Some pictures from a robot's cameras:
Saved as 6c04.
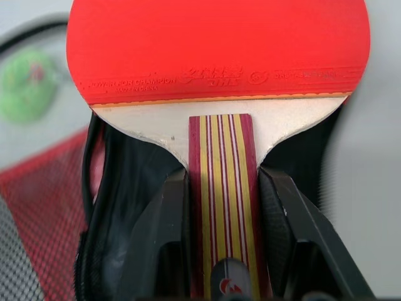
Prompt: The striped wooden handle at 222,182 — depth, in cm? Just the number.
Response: 8.3

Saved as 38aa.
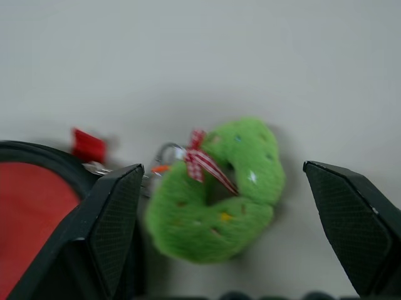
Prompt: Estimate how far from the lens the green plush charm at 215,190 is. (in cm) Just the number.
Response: 13.0

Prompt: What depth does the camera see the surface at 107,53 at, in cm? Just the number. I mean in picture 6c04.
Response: 11.0

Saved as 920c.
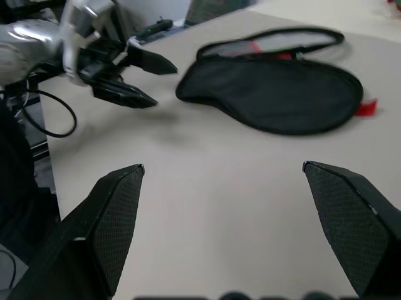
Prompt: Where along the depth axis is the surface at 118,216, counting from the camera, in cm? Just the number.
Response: 7.4

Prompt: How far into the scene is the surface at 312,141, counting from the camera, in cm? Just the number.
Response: 28.3

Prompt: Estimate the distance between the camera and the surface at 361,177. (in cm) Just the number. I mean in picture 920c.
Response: 7.7

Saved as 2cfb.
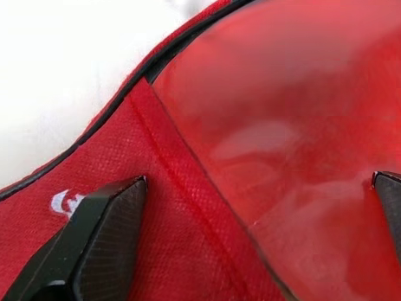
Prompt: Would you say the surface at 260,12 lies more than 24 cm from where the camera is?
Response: No

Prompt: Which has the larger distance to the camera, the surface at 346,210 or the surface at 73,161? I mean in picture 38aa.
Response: surface at 73,161

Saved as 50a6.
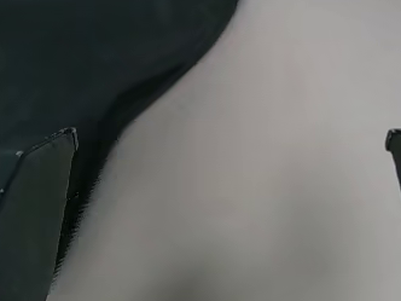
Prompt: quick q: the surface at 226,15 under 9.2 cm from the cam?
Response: No

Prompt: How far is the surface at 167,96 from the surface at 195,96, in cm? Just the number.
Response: 1.2

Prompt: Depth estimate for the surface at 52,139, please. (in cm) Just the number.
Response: 9.3

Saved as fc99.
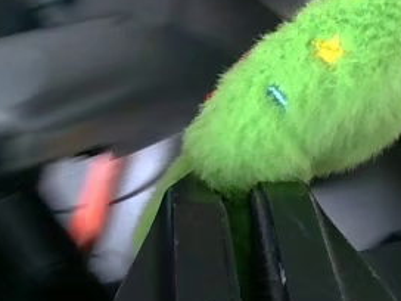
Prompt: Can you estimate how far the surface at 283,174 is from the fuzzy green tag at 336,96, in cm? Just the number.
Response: 1.4

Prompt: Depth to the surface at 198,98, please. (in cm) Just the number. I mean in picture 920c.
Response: 38.6

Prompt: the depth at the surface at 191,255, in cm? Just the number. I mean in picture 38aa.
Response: 10.5

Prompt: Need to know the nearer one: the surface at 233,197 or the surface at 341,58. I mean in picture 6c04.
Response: surface at 233,197

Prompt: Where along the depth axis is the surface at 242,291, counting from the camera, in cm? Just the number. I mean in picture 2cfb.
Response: 8.6

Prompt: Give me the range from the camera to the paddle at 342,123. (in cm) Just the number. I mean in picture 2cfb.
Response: 11.1

